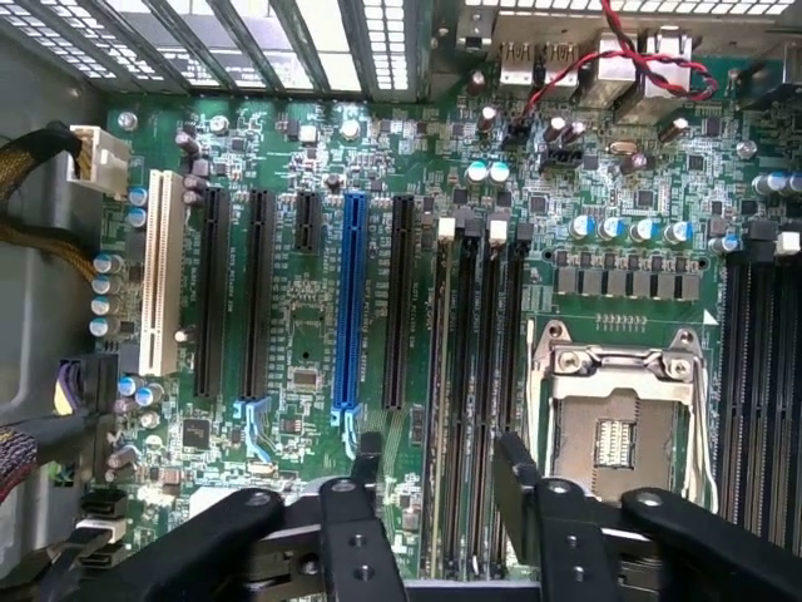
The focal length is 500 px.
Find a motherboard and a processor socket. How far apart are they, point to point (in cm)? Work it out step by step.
Motherboard: pixel (439, 279), depth ≈ 21.2 cm
Processor socket: pixel (622, 401), depth ≈ 20.8 cm
Gap in the image plane ≈ 9.3 cm
Depth gap = 21.2 - 20.8 = 0.4 cm
Distance = sqrt(gap in the image plane^2 + depth gap^2) = sqrt(9.3^2 + 0.4^2) = 9.3 cm
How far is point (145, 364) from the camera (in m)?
0.203
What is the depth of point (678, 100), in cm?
18.5
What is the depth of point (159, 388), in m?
0.217
